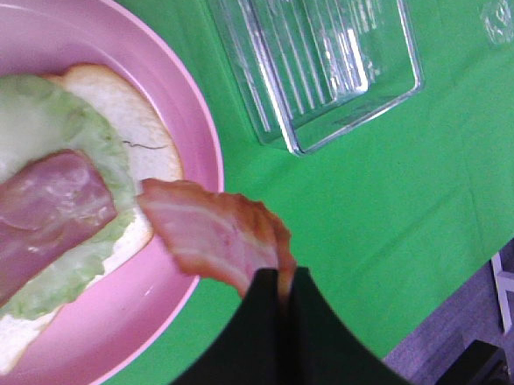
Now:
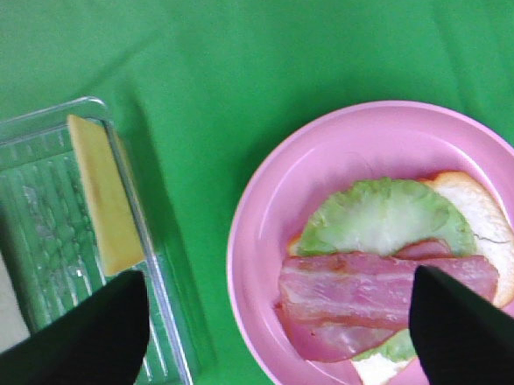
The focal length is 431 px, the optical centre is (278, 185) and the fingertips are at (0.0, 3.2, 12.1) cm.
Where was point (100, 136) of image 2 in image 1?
out of view
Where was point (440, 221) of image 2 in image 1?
[74, 128]
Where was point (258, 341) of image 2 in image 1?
out of view
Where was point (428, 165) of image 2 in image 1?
[59, 57]
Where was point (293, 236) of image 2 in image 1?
out of view
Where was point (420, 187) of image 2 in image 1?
[42, 85]
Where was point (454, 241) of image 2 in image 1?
[98, 152]
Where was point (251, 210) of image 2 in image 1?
out of view
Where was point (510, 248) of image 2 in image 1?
[168, 153]
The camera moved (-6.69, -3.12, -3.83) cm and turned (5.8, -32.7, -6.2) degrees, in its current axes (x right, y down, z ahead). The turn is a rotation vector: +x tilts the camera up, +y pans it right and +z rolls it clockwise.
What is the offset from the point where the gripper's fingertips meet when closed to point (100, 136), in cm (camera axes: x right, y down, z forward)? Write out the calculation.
Match in image 1: out of view, so can't triangulate
Depth by eye ~ 23.2 cm
Right of the camera = (x - centre x) * depth / focal length = (100 - 278) * 23.2 / 431 = -9.6 cm
Down from the camera = (y - centre y) * depth / focal length = (136 - 185) * 23.2 / 431 = -2.6 cm
From the fingertips = (right, down, depth) - fingertips = (-9.6, -2.6, 23.2) - (0.0, 3.2, 12.1) = (-9.6, -5.8, 11.1) cm
Between the fingers? no
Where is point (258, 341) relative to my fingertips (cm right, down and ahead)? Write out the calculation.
Match in image 1: out of view, so can't triangulate
Depth by eye ~ 27.1 cm
Right of the camera = (x - centre x) * depth / focal length = (258 - 278) * 27.1 / 431 = -1.3 cm
Down from the camera = (y - centre y) * depth / focal length = (341 - 185) * 27.1 / 431 = 9.8 cm
From the fingertips = (right, down, depth) - fingertips = (-1.3, 9.8, 27.1) - (0.0, 3.2, 12.1) = (-1.3, 6.6, 15.0) cm
Between the fingers? no
